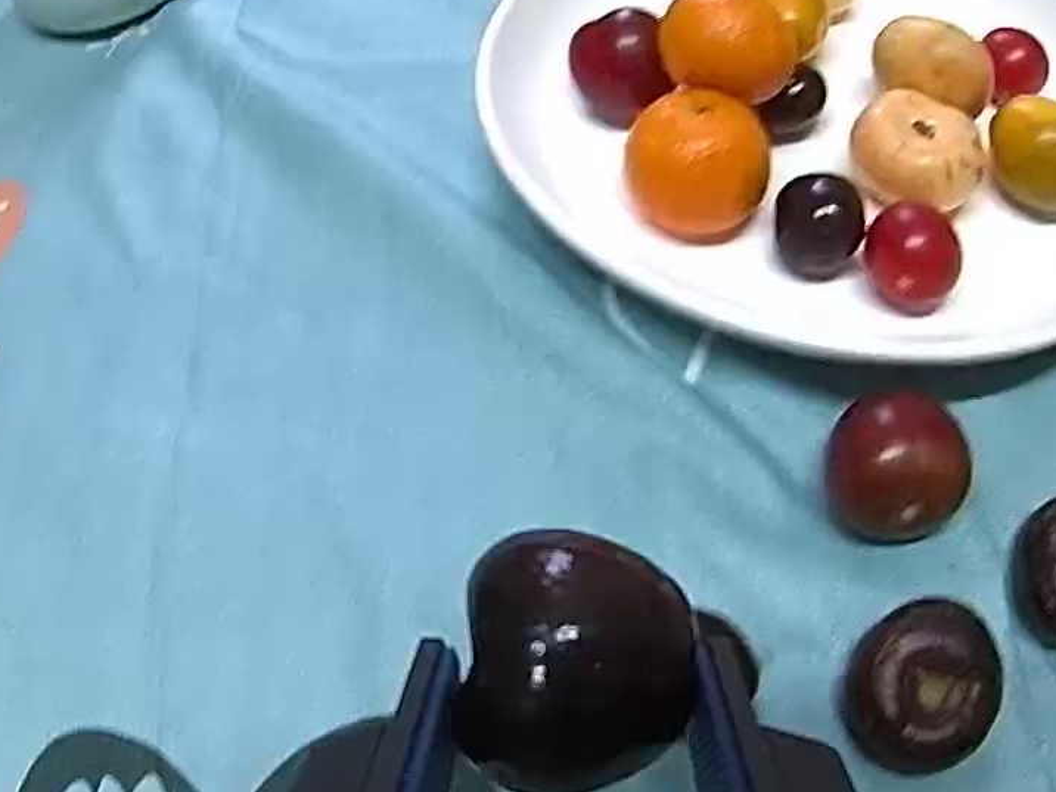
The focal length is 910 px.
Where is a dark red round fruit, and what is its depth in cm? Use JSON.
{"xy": [893, 457], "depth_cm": 21.5}
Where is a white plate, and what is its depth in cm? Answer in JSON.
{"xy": [1040, 283], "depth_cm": 26.6}
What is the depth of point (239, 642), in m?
0.230
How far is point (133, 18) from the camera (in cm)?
39.2
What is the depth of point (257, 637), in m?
0.231
